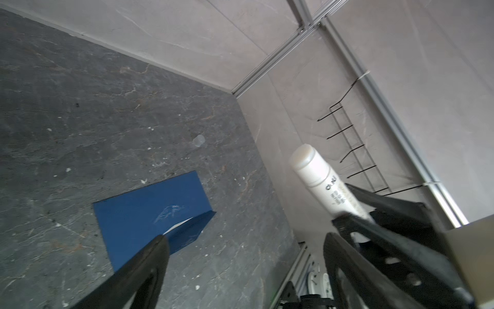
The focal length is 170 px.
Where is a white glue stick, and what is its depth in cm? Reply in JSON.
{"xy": [318, 176], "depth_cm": 12.5}
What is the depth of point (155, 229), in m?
0.330
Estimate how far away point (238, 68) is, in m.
0.757
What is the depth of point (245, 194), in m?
0.586
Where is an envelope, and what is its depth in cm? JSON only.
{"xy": [149, 211], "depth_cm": 33.7}
